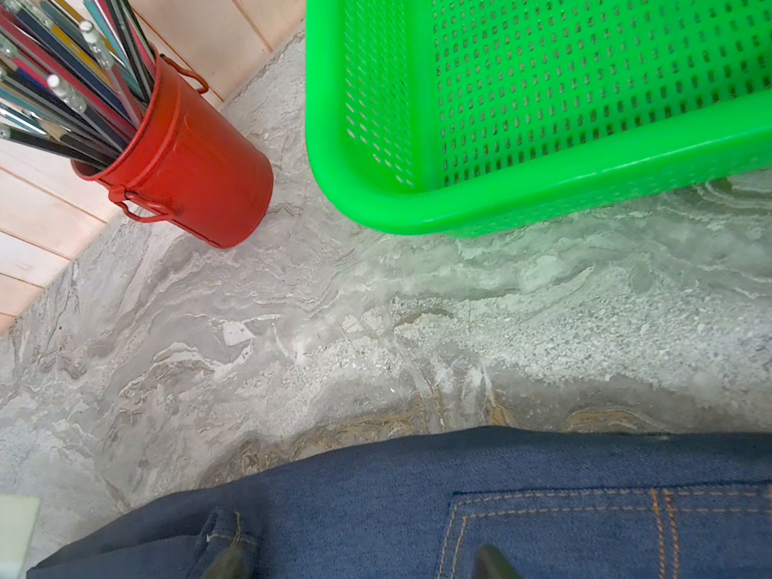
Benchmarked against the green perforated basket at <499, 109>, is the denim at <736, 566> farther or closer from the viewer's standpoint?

closer

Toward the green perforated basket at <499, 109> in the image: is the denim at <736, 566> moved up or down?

up

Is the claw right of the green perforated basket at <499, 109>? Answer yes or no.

no

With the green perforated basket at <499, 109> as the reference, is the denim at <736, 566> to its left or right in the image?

right

